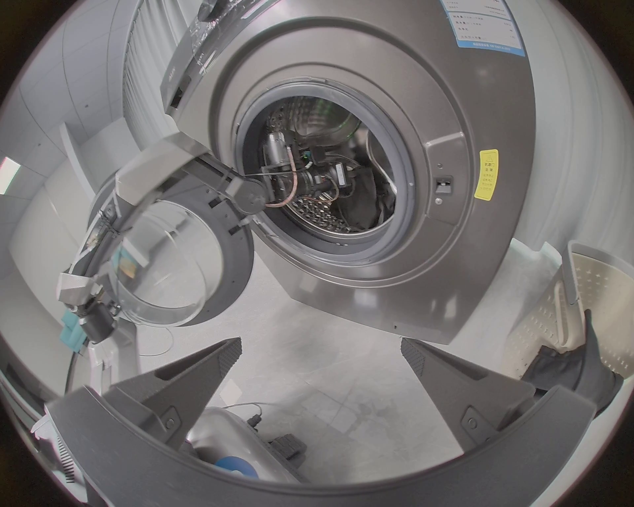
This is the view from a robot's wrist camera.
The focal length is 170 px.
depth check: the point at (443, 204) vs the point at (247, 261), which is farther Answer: the point at (247, 261)
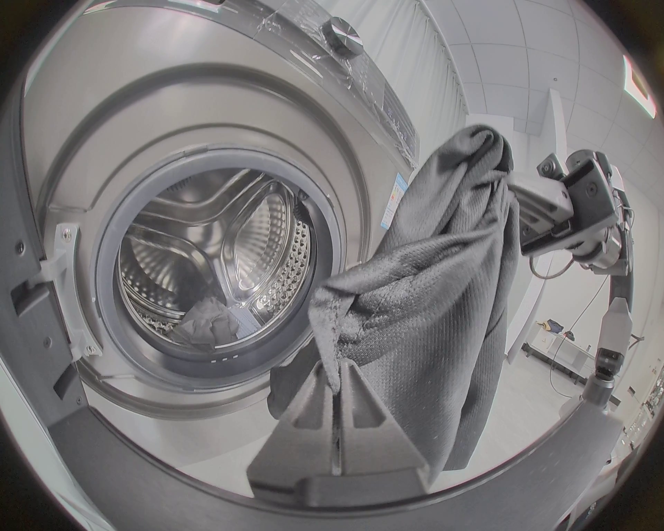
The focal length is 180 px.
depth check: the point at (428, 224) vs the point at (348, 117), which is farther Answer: the point at (348, 117)
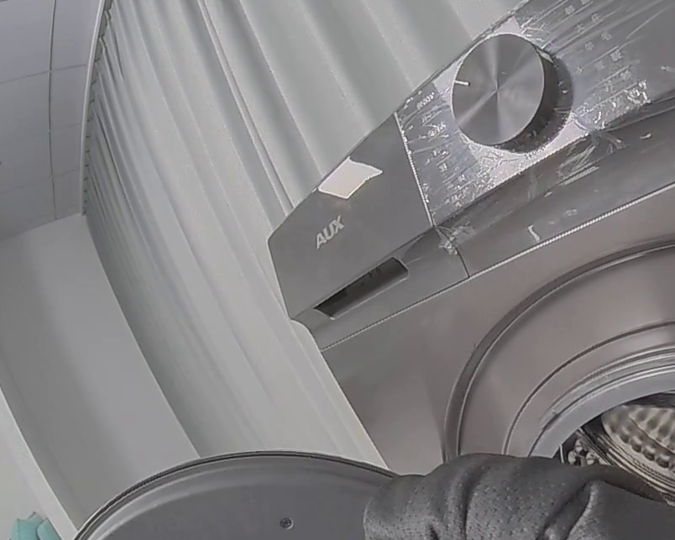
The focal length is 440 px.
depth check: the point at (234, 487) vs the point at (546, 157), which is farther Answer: the point at (234, 487)
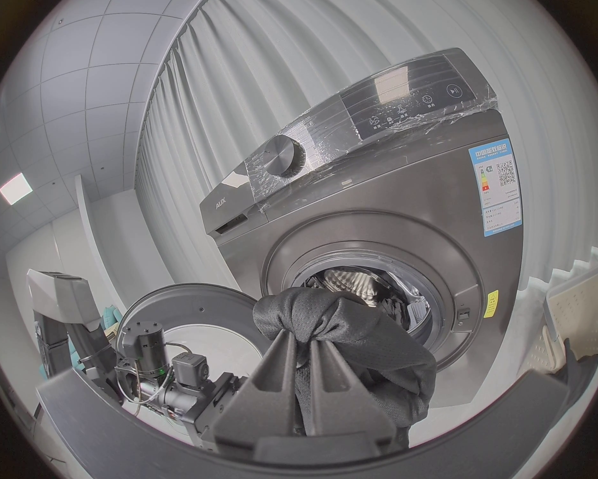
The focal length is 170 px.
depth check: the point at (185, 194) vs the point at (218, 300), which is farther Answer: the point at (185, 194)
